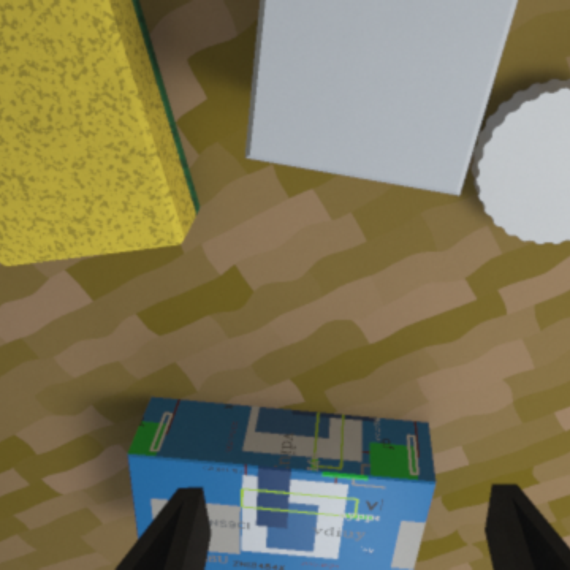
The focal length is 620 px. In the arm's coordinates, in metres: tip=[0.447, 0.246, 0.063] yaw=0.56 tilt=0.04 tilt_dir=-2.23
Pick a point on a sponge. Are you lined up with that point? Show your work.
Sponge: at (48, 121)
Going straight down, the gripper lands at: (356, 171)
Offset right in the picture ≈ -0.095 m
Offset up in the picture ≈ 0.028 m
Picture right, in the arm's axes = (cos(yaw), sin(yaw)) = (cos(0.56), sin(0.56)) = (0.847, 0.531)
Picture up, in the arm's axes = (-sin(yaw), cos(yaw)) = (-0.531, 0.847)
Move = offset right × picture right + offset up × picture up = -0.095 × (0.847, 0.531) + 0.028 × (-0.531, 0.847) = (-0.095, -0.027) m
Goal = tip + move = (0.447, 0.246) + (-0.095, -0.027) = (0.352, 0.219) m
Distance to move = √((-0.095)² + (-0.027)²) = 0.099 m
Lined up (within 0.02 m)? 0.099 ≥ 0.02, so no
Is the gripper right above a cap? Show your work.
Cap: at (558, 160)
Going straight down, the gripper lands at: (356, 171)
Offset right in the picture ≈ 0.068 m
Offset up in the picture ≈ 0.008 m
Picture right, in the arm's axes = (cos(yaw), sin(yaw)) = (cos(0.56), sin(0.56)) = (0.847, 0.531)
Picture up, in the arm's axes = (-sin(yaw), cos(yaw)) = (-0.531, 0.847)
Move = offset right × picture right + offset up × picture up = 0.068 × (0.847, 0.531) + 0.008 × (-0.531, 0.847) = (0.053, 0.043) m
Goal = tip + move = (0.447, 0.246) + (0.053, 0.043) = (0.500, 0.289) m
Distance to move = √(0.053² + 0.043²) = 0.068 m
Lined up (within 0.02 m)? 0.068 ≥ 0.02, so no
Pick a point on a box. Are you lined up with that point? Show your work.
Box: at (288, 483)
Going straight down, the gripper lands at: (356, 171)
Offset right in the picture ≈ -0.028 m
Offset up in the picture ≈ -0.124 m
Picture right, in the arm's axes = (cos(yaw), sin(yaw)) = (cos(0.56), sin(0.56)) = (0.847, 0.531)
Picture up, in the arm's axes = (-sin(yaw), cos(yaw)) = (-0.531, 0.847)
Move = offset right × picture right + offset up × picture up = -0.028 × (0.847, 0.531) + (-0.124) × (-0.531, 0.847) = (0.042, -0.120) m
Goal = tip + move = (0.447, 0.246) + (0.042, -0.120) = (0.489, 0.126) m
Distance to move = √(0.042² + (-0.120)²) = 0.127 m
Lined up (within 0.02 m)? 0.127 ≥ 0.02, so no
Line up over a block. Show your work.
Block: at (376, 86)
Going straight down, the gripper lands at: (356, 171)
Offset right in the picture ≈ 0.006 m
Offset up in the picture ≈ 0.045 m
Picture right, in the arm's axes = (cos(yaw), sin(yaw)) = (cos(0.56), sin(0.56)) = (0.847, 0.531)
Picture up, in the arm's axes = (-sin(yaw), cos(yaw)) = (-0.531, 0.847)
Move = offset right × picture right + offset up × picture up = 0.006 × (0.847, 0.531) + 0.045 × (-0.531, 0.847) = (-0.019, 0.041) m
Goal = tip + move = (0.447, 0.246) + (-0.019, 0.041) = (0.428, 0.287) m
Distance to move = √((-0.019)² + 0.041²) = 0.045 m
Already lined up (within 0.02 m)? 0.045 ≥ 0.02, so no
